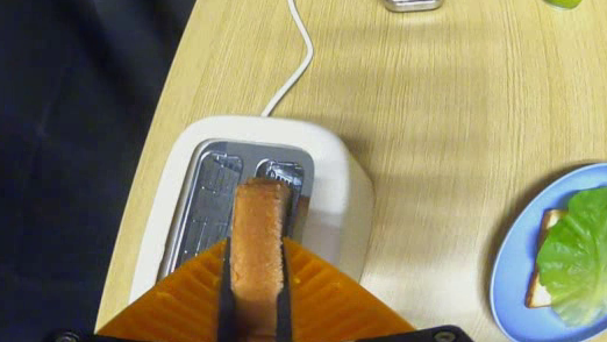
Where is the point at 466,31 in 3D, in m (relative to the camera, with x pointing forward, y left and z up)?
(0.378, -0.191, 0.168)

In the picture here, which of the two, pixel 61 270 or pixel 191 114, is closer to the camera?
pixel 191 114

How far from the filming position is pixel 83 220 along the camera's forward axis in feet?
2.506

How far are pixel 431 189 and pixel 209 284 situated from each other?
0.934ft

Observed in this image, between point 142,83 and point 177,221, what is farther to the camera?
point 142,83

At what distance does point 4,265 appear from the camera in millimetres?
583

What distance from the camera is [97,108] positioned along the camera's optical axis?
75.1 cm

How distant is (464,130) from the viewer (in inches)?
14.15

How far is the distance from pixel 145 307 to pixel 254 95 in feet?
1.222

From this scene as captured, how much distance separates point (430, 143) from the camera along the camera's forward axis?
367 millimetres

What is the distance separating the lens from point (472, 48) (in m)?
0.373

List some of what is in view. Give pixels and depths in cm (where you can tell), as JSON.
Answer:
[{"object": "white toaster", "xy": [330, 170], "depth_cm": 20.4}, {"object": "blue plate", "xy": [512, 275], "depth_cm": 29.8}, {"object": "wooden table", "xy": [468, 88], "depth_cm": 36.7}, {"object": "green lettuce leaf", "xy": [593, 253]}]

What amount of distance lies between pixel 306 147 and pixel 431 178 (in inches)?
7.69

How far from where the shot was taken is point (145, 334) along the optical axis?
8.5cm

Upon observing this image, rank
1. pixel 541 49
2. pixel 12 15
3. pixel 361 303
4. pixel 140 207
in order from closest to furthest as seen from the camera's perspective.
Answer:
pixel 361 303 → pixel 541 49 → pixel 140 207 → pixel 12 15

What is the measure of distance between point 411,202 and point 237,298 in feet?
0.906

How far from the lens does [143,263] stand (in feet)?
0.795

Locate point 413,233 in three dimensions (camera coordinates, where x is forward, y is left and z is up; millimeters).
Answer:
(352, -104, -71)
